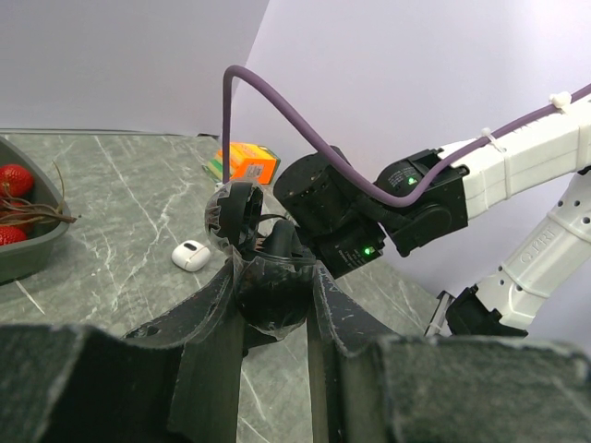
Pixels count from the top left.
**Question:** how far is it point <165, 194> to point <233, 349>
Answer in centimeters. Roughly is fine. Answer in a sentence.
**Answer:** A straight line from point <165, 194> to point <233, 349> would be 58 cm long.

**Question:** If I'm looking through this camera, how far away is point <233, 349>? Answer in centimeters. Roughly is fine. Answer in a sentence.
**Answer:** Relative to the camera, point <233, 349> sits at a depth of 11 cm.

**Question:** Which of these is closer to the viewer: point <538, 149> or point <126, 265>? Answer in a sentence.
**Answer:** Of point <538, 149> and point <126, 265>, the lower depth value goes to point <538, 149>.

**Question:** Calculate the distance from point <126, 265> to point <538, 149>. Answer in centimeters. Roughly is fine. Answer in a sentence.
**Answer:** Measured in 3D, the distance from point <126, 265> to point <538, 149> is 47 cm.

